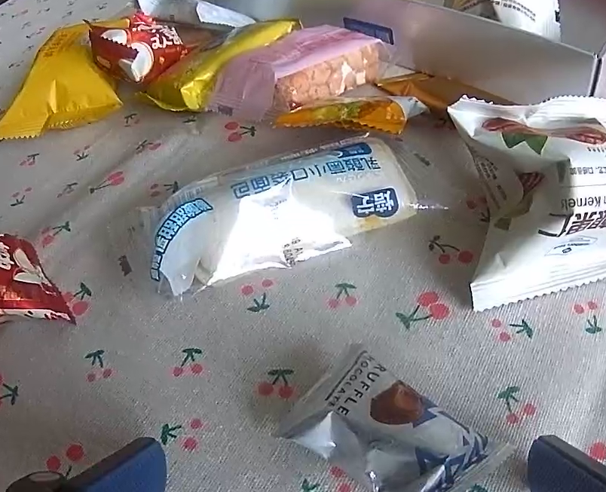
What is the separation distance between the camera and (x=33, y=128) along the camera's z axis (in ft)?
0.904

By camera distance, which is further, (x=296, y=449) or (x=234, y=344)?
(x=234, y=344)

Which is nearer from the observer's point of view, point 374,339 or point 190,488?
point 190,488

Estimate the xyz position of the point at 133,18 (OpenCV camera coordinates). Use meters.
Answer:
(-0.102, -0.137, 0.305)

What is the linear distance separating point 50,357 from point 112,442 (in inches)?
1.75

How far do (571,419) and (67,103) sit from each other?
0.903 ft

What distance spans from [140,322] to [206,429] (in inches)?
1.99

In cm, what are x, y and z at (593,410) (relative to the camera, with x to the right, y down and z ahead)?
(9.2, 5.1, 15.5)

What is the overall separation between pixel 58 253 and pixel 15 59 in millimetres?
262

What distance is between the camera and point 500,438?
0.499 feet

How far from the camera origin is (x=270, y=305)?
0.194m

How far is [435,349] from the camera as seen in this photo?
17.6cm

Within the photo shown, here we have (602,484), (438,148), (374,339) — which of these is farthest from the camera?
(438,148)

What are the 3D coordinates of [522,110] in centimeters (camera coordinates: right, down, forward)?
(7.7, -5.0, 18.6)

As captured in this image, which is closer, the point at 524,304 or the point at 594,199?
the point at 594,199

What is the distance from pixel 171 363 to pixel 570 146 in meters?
0.150

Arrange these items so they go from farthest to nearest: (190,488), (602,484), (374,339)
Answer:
(374,339) > (190,488) > (602,484)

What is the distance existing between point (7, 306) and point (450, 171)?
0.186m

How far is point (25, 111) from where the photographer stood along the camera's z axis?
27.3cm

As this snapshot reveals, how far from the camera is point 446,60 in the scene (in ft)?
0.912

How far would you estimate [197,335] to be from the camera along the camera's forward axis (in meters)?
0.187

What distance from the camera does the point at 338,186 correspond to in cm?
20.1

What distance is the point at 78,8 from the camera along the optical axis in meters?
0.444
